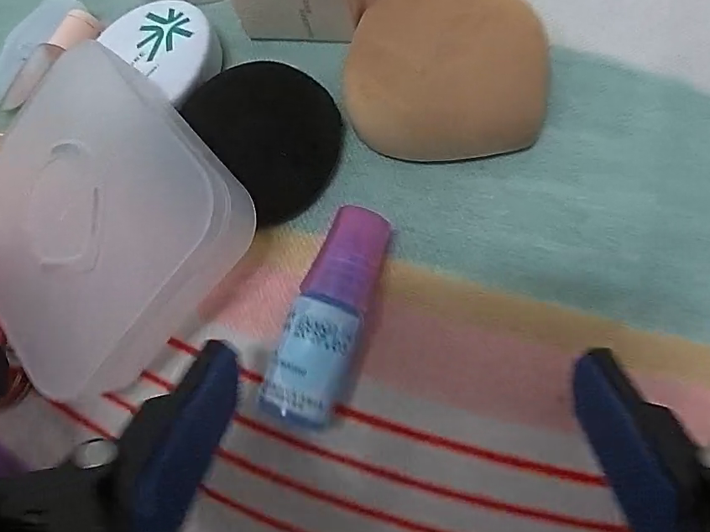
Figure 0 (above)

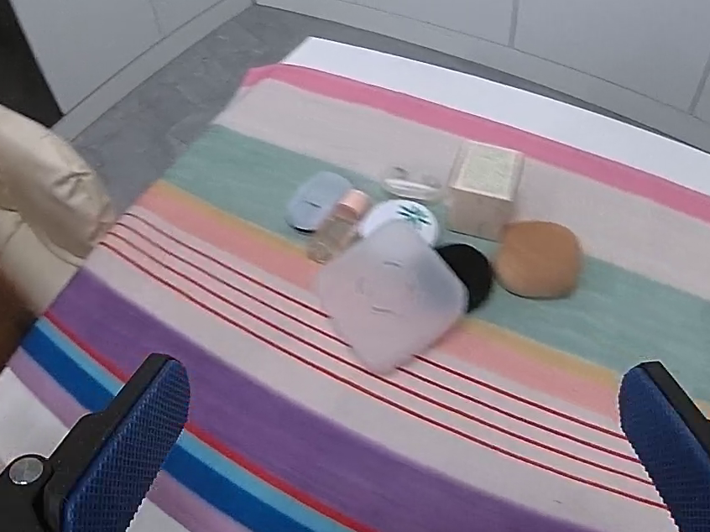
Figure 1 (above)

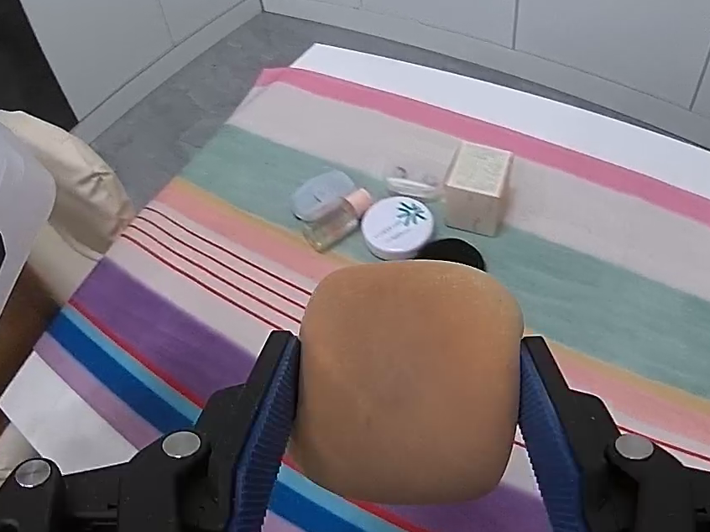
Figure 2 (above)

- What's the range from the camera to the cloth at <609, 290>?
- The distance between the lens and the cloth at <609, 290> is 0.373 m.
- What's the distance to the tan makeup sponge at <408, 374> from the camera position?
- The image puts the tan makeup sponge at <408, 374> at a depth of 0.106 m.
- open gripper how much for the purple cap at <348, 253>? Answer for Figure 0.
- The purple cap at <348, 253> has a width of 0.015 m.
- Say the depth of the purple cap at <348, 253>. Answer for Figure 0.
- The distance between the lens and the purple cap at <348, 253> is 0.127 m.
